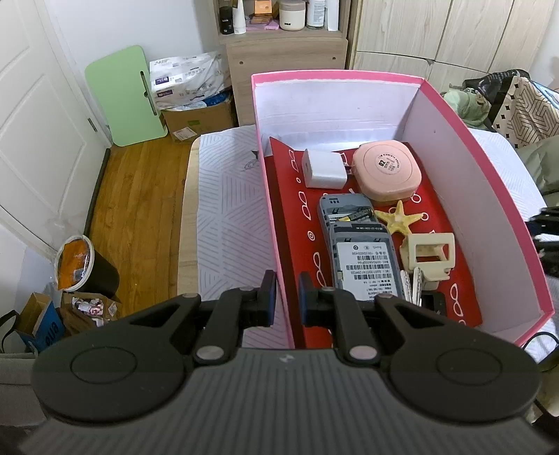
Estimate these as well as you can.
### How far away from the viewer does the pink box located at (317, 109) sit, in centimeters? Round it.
Maybe 28 cm.

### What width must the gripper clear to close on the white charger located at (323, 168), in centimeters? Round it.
About 5 cm across.

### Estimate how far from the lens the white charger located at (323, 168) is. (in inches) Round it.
Roughly 11 in.

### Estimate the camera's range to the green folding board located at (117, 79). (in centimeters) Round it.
Depth: 104 cm.

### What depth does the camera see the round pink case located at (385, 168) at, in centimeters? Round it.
Around 27 cm.

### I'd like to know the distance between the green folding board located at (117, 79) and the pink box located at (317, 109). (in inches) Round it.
Close to 53 in.

